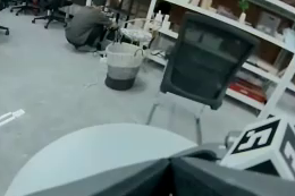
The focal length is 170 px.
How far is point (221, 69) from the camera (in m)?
1.064
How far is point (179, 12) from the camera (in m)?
2.420
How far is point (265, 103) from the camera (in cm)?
201.5
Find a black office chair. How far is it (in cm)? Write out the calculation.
Position in the image: (202, 66)
Opposite edges: (169, 56), (225, 89)
Apparent span = sqrt((225 - 169)^2 + (89 - 56)^2) = 65 px
Actual span: about 43.8 cm
Depth = focal length * actual span / apparent span = 170 * 43.8 / 65 = 114.6 cm
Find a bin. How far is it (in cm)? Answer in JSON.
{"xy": [122, 66], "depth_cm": 155.5}
